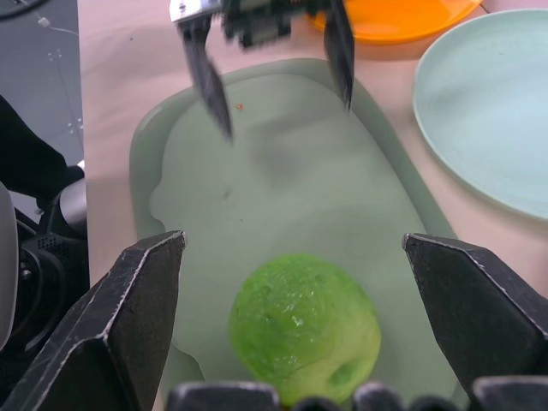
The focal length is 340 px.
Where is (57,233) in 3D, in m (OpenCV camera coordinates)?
(-0.228, 0.030, 0.361)

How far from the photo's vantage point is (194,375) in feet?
0.663

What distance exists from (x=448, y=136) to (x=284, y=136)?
0.400 ft

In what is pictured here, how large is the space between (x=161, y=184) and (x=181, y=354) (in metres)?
0.125

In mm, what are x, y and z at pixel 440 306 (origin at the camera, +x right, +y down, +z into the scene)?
(42, 25, 83)

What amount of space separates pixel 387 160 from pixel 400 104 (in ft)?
0.183

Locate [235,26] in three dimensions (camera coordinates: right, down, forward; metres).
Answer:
(-0.021, -0.106, 0.201)

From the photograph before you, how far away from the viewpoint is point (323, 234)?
23.2cm

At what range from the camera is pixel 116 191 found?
27.1 cm

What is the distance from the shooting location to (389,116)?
269mm

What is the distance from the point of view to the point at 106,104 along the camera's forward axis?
1.038 feet

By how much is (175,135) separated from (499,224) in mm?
249

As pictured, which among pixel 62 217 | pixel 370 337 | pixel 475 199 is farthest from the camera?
pixel 62 217

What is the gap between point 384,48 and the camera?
302 mm

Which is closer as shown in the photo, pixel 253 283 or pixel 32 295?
pixel 253 283

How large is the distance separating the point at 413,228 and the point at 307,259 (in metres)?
0.097

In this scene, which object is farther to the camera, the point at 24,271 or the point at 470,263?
the point at 24,271

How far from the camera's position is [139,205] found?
26.0 cm

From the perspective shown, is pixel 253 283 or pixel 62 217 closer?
pixel 253 283

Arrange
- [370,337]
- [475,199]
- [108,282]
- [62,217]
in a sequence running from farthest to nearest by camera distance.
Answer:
1. [62,217]
2. [475,199]
3. [370,337]
4. [108,282]

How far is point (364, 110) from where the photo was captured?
0.899 ft

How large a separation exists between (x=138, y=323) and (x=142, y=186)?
217mm

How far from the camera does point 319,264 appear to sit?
0.167 meters
